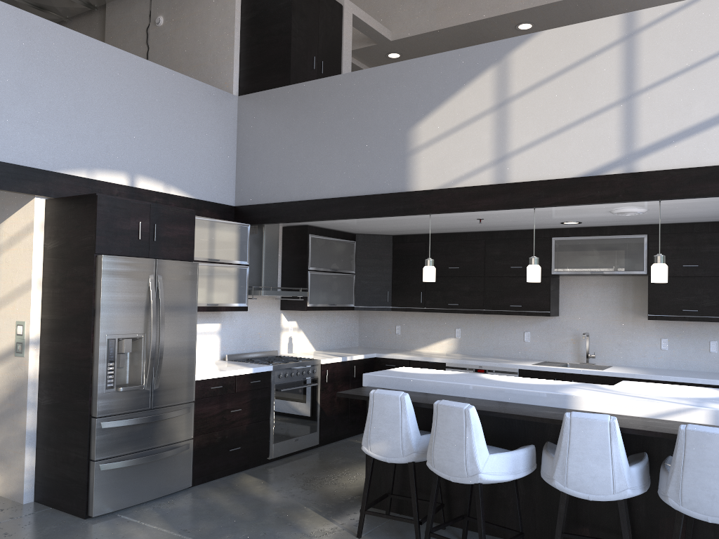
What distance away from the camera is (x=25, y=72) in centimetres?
441

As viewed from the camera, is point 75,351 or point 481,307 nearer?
point 75,351

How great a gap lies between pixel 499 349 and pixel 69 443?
454cm

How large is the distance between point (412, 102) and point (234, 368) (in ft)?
8.88

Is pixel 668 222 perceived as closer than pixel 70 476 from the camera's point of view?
No

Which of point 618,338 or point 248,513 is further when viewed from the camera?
point 618,338

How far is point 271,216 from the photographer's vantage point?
586cm

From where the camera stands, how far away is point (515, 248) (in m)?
6.65

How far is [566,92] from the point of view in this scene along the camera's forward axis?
443cm

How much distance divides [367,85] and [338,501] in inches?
134

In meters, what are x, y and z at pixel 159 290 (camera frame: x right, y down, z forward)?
(-1.45, 0.09, 4.52)

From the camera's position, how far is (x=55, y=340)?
4.41 m

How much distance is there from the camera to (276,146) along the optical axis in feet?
19.3

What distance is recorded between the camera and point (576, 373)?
5.94 m

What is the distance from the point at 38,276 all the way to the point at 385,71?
3.17m

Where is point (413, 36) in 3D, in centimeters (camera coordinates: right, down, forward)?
(64, -286, 734)

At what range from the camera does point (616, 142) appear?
424 cm

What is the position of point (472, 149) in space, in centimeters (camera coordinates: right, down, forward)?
(87, -100, 481)

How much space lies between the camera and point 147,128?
5.28m

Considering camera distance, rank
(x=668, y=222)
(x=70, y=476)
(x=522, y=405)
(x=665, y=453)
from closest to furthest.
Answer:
(x=665, y=453) → (x=522, y=405) → (x=70, y=476) → (x=668, y=222)

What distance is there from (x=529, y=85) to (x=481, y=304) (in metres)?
2.82

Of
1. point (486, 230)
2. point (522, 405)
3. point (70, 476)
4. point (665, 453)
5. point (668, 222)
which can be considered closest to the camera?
point (665, 453)

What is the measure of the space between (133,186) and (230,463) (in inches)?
96.4
